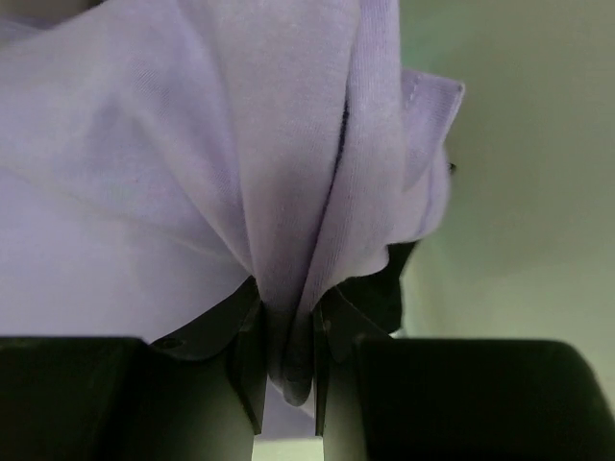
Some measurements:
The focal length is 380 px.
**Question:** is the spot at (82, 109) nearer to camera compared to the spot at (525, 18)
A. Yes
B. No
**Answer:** A

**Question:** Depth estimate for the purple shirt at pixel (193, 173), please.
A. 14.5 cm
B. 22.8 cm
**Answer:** A

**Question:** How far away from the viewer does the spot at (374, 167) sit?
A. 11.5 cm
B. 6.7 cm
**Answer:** A

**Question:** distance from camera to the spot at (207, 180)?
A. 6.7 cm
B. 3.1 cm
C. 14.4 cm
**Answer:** C

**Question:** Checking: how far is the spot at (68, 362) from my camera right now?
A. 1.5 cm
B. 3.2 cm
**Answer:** B

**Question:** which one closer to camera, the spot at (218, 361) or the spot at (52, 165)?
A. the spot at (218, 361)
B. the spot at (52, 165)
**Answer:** A

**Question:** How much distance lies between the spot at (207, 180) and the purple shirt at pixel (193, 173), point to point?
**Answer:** 0.6 cm.

